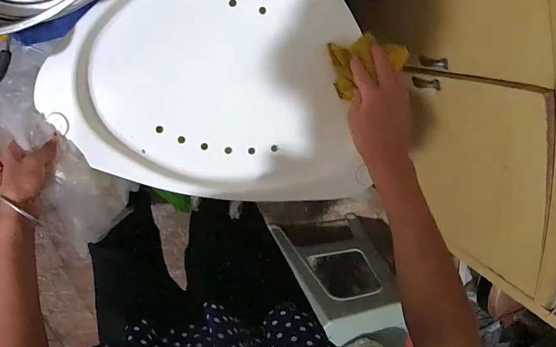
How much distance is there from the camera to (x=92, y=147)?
0.43 m

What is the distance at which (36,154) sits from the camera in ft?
1.23

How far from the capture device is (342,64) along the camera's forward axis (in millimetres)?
469

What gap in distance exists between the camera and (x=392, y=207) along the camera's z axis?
1.305ft

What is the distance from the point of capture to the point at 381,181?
409 millimetres

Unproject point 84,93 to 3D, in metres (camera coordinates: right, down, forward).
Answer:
(-0.240, -0.091, 0.419)

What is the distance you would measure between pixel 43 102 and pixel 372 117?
0.39 meters

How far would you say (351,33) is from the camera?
1.505ft

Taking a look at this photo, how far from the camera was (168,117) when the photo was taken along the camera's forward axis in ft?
1.53

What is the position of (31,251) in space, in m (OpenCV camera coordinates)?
(-0.259, 0.092, 0.336)

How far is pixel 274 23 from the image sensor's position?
0.46 meters

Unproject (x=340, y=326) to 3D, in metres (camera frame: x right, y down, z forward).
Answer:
(0.153, 0.397, 0.914)

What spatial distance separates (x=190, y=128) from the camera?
1.577 feet
